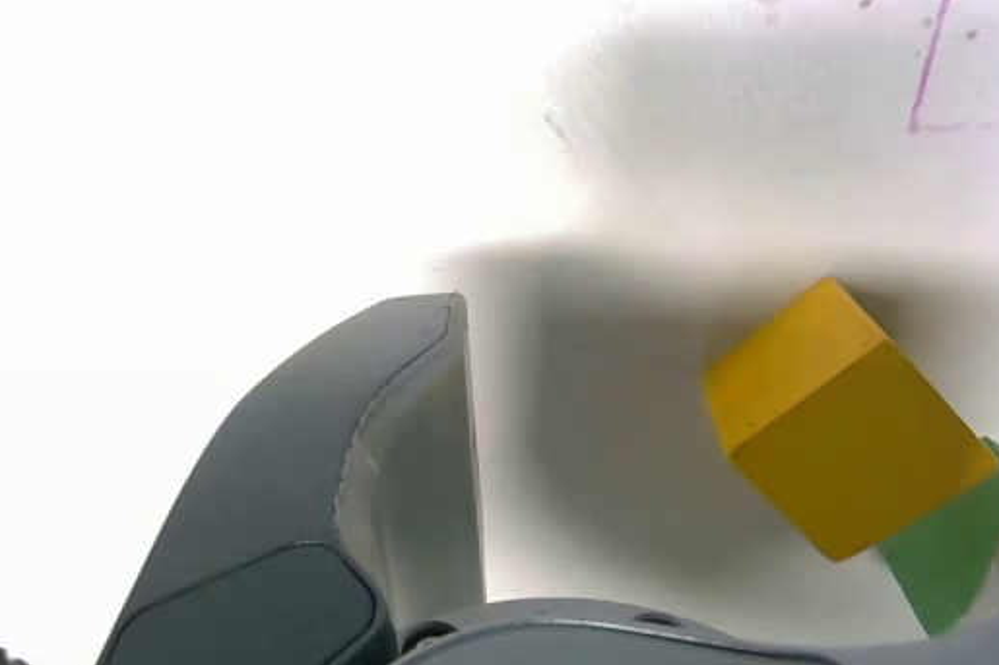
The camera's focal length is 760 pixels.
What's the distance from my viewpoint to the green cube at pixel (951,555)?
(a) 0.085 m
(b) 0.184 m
(b) 0.184 m
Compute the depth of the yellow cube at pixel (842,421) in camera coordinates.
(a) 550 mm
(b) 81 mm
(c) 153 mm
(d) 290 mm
(c) 153 mm
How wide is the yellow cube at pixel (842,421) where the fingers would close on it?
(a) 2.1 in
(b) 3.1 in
(a) 2.1 in
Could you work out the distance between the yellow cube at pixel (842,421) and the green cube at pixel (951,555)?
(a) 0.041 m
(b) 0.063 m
(b) 0.063 m
